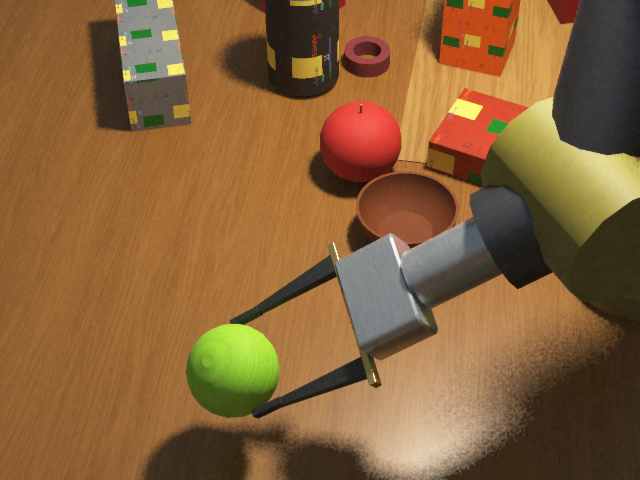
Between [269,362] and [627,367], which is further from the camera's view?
[627,367]

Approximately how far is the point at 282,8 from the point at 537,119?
461 mm

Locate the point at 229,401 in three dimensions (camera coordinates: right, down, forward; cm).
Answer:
(-6.9, 12.4, 87.1)

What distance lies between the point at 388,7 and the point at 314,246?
1.340ft

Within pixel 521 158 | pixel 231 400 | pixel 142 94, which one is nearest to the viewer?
pixel 521 158

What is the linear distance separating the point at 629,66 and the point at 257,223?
0.47 m

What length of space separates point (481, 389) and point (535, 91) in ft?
1.37

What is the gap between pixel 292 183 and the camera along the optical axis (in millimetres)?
1171

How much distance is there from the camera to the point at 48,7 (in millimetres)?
1390

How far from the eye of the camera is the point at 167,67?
3.922ft

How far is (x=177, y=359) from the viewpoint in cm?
101.5

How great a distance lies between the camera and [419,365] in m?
1.01

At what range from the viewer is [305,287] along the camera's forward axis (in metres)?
0.90

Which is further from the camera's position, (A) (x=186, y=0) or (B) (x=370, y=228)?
(A) (x=186, y=0)

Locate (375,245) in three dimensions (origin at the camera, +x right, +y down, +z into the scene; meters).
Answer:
(0.042, 0.004, 0.857)

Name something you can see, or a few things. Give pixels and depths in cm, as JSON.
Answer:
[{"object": "box", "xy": [152, 64], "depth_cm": 119.9}]

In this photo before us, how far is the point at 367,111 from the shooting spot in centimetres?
113.0

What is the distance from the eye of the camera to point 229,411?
88.0 centimetres
